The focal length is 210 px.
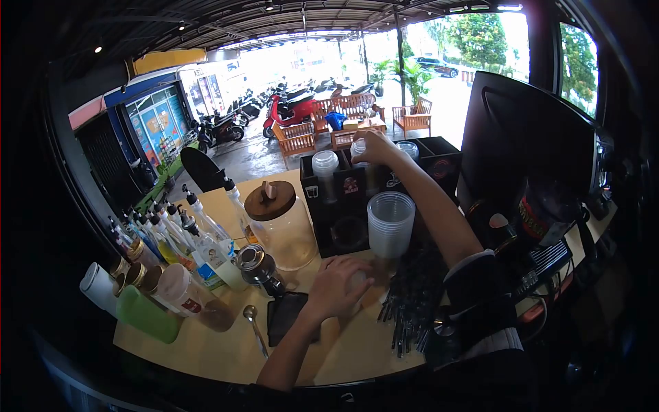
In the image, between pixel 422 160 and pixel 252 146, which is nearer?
pixel 422 160

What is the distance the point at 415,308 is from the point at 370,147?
1.175 feet

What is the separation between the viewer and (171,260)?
0.563 metres

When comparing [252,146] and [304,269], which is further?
[252,146]

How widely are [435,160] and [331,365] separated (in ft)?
1.722

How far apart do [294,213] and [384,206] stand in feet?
1.140

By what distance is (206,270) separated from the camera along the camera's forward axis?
0.507 m

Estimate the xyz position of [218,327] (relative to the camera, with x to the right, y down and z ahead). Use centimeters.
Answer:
(-29.6, 29.6, 42.3)

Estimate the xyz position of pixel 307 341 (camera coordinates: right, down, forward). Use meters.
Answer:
(-0.044, 0.215, 0.304)

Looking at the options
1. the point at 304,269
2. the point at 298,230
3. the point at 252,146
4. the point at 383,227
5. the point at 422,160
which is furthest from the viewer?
the point at 252,146

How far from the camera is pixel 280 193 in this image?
1.536 feet

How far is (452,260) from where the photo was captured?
263mm

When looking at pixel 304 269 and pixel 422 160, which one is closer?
pixel 422 160

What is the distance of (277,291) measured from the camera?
49.8 centimetres

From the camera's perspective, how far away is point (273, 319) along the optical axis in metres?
0.450

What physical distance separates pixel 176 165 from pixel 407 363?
20.676 feet

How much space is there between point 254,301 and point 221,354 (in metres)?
0.181

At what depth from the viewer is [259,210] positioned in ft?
1.438

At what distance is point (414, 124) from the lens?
12.629ft

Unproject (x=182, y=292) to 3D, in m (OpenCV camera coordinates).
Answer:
(-0.298, 0.158, 0.315)

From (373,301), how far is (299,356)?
0.228 m

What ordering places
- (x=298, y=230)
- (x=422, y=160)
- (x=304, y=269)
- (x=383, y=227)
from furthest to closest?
1. (x=298, y=230)
2. (x=304, y=269)
3. (x=422, y=160)
4. (x=383, y=227)

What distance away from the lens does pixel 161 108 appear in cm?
511.1
